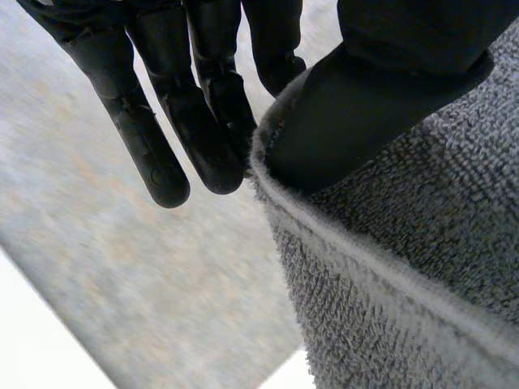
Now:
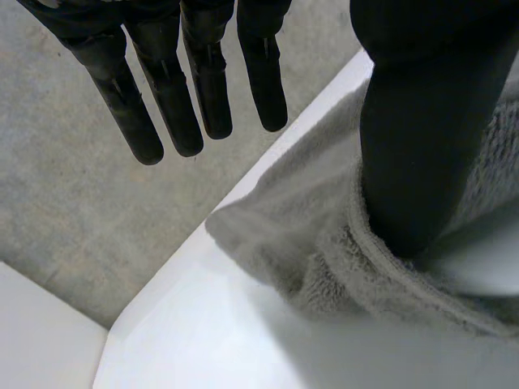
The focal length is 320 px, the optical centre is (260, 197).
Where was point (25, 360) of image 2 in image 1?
out of view
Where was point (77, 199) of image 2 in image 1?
[179, 336]
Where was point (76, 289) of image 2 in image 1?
out of view
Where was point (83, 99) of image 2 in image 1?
[198, 253]
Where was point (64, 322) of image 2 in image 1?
out of view
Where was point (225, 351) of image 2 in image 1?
out of view
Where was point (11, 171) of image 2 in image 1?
[136, 308]
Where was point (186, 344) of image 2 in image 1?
out of view
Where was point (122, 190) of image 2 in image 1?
[216, 332]
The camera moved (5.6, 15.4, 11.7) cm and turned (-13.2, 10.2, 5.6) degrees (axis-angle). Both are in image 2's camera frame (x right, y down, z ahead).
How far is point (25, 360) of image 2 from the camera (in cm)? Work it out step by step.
In image 1: out of view, so can't triangulate
Depth by eye ≈ 40.3 cm
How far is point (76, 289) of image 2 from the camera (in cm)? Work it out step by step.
In image 1: out of view, so can't triangulate
Depth by eye ≈ 57.5 cm
